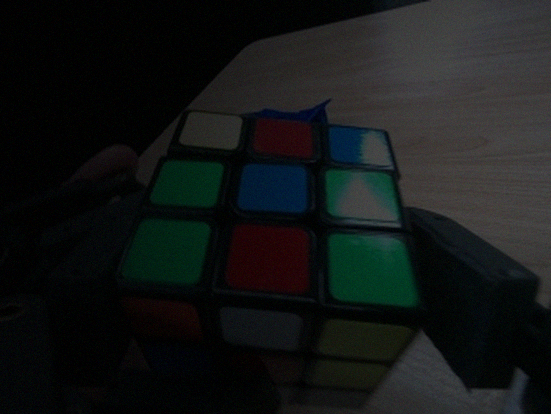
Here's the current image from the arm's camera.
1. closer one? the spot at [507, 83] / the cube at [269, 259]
The cube at [269, 259].
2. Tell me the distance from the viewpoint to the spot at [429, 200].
Roughly 10.2 inches.
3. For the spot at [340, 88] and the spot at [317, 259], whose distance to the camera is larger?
The spot at [340, 88].
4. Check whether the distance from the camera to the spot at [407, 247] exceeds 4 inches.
No.
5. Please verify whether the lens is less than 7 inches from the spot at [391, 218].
Yes.
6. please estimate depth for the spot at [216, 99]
Roughly 21.2 inches.
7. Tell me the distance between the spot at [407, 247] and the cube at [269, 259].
Roughly 1.1 inches.
